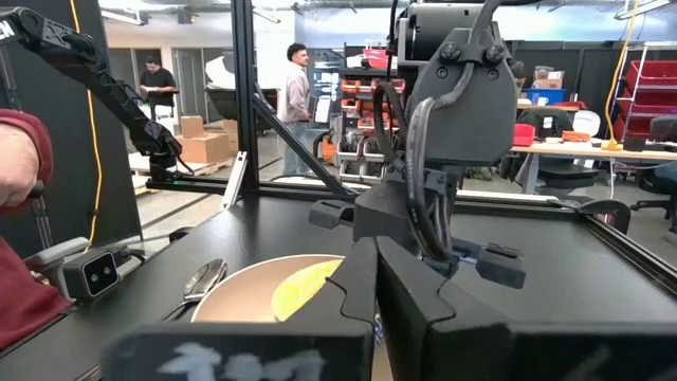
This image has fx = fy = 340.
Operator: Quick one: depth of the spot at pixel x=340, y=300?
Robot: The spot at pixel x=340, y=300 sits about 0.2 ft away.
Operator: which of the table seen at x=600, y=153 and the spot at pixel x=620, y=132 does the camera see from farther away
Robot: Farther: the spot at pixel x=620, y=132
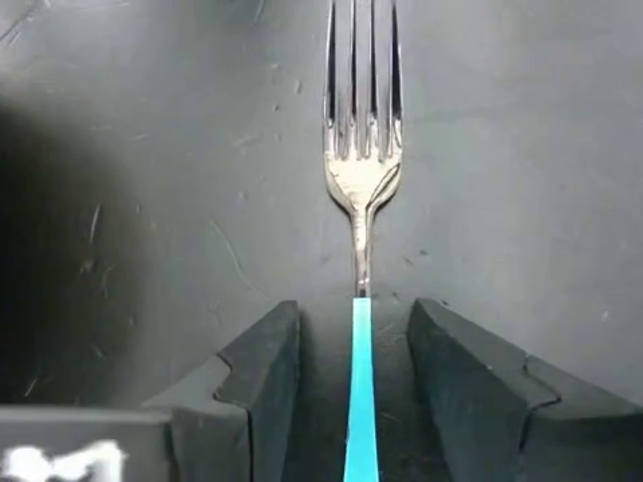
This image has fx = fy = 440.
Operator: Quick one: depth of the matte-black table seen at x=580, y=159?
Robot: The matte-black table seen at x=580, y=159 sits about 0.4 ft away.
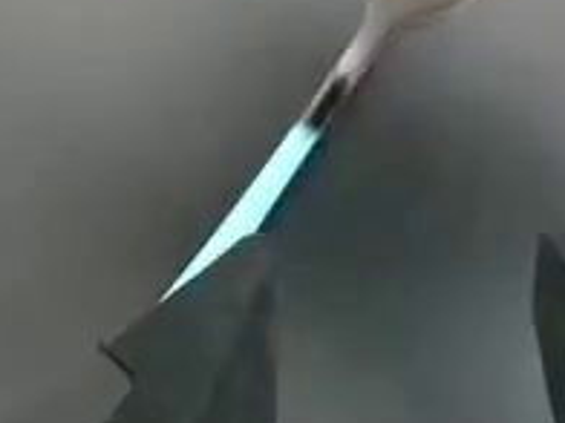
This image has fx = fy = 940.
Operator: Quick one: depth of the fork seen at x=381, y=35?
Robot: The fork seen at x=381, y=35 sits about 0.5 ft away.
